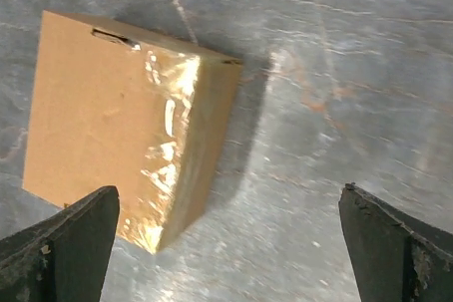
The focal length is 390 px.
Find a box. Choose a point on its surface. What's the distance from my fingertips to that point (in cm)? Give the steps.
Where the fingertips would meet: pixel (227, 196), depth ≈ 14.9 cm
Box: pixel (132, 101), depth ≈ 20.2 cm
Forward = object depth - fingertip depth = 20.2 - 14.9 = 5.3 cm
Right of the fingertips ≈ -5.0 cm
Down from the fingertips ≈ -4.3 cm
Straight-line distance = sqrt(forward^2 + right^2 + down^2) = sqrt(5.3^2 + (-5.0)^2 + (-4.3)^2) = 8.5 cm
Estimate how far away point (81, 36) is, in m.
0.206
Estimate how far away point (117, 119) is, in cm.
20.8
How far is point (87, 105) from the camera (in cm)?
21.3
